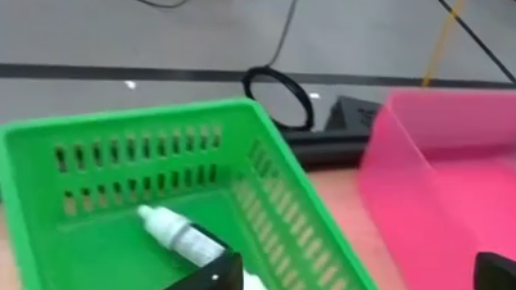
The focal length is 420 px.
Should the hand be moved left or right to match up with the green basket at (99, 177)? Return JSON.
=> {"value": "left"}
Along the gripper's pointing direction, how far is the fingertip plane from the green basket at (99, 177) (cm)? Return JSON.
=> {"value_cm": 8.5}
